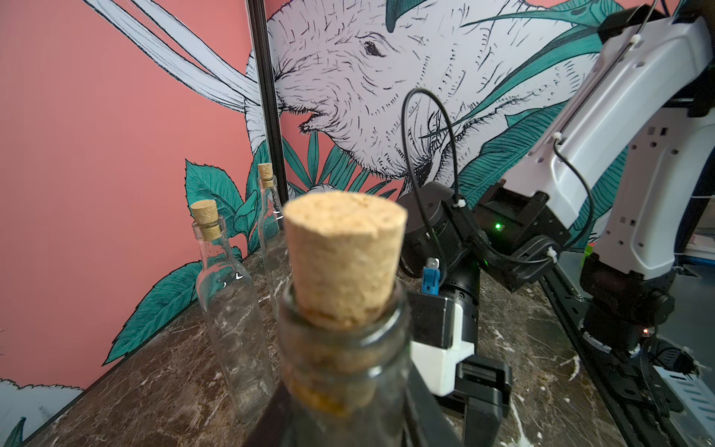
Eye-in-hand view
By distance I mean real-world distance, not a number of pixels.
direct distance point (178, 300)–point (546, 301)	76.2 cm.
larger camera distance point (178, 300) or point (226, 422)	Point (178, 300).
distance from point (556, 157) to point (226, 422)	47.4 cm.
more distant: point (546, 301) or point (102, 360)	Point (546, 301).
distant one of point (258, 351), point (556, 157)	Point (258, 351).
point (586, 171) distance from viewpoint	22.9 cm.
